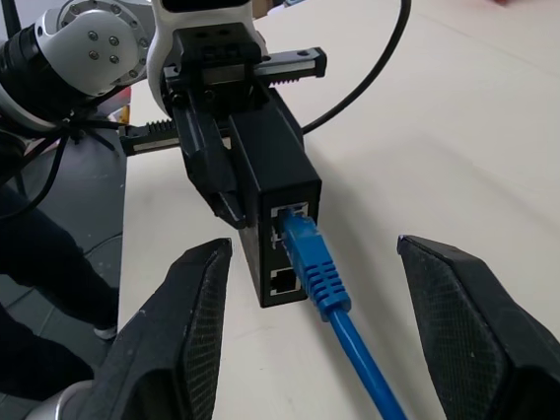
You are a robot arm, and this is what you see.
Operator: For the surface at (455, 404) and the surface at (313, 369), whose distance to the camera is larger?
Robot: the surface at (313, 369)
Operator: Give me the range from the camera to the surface at (212, 27).
Robot: roughly 16.8 centimetres
Operator: Report the depth value at the surface at (63, 91).
Robot: roughly 24.0 centimetres
Operator: Distance from the surface at (93, 69) to the surface at (63, 91)?
Robot: roughly 2.7 centimetres
Operator: How far off is the surface at (542, 246) from whoever took this picture?
Robot: roughly 21.4 centimetres
Operator: What's the depth of the surface at (93, 69) in this frame?
Robot: roughly 23.0 centimetres
Operator: What is the true 3D distance from the surface at (542, 246) to the surface at (313, 369)?
Robot: roughly 14.3 centimetres
